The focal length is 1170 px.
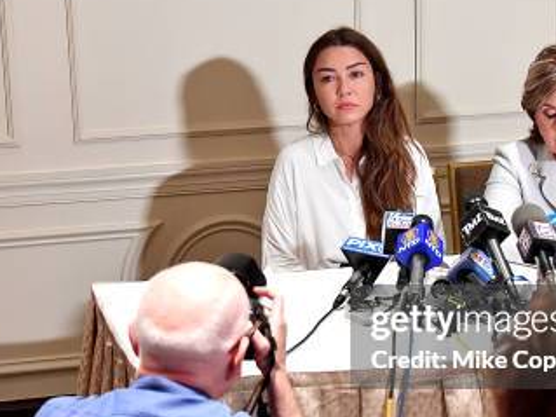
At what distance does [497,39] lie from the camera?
3903 millimetres

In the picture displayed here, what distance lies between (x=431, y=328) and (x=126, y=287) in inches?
31.6

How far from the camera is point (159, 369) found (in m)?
1.63

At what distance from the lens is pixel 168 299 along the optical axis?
163cm

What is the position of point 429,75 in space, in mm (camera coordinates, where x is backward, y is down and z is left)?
(-3870, -436, -499)

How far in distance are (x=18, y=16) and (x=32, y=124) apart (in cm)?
33

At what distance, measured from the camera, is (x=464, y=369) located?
211cm

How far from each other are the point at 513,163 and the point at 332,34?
0.61m

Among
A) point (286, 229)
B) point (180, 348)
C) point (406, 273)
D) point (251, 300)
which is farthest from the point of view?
point (286, 229)

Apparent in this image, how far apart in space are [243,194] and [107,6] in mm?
735

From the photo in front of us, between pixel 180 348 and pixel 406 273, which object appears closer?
pixel 180 348

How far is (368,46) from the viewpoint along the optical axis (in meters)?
3.26

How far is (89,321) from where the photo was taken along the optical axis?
2.68m

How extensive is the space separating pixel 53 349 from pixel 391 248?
163cm

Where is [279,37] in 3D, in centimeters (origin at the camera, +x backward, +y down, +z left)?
(-371, -54, -1)

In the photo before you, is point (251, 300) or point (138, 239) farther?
point (138, 239)

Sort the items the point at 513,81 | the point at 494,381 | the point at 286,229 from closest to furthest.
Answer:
the point at 494,381, the point at 286,229, the point at 513,81

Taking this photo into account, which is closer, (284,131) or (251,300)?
(251,300)

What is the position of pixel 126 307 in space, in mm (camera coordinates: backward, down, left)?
(-2485, 211, 323)

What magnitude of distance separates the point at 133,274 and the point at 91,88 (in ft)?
1.99

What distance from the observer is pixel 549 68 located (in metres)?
3.02

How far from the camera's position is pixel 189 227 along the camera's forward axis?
3.74 m

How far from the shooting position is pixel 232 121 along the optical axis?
3.72 m
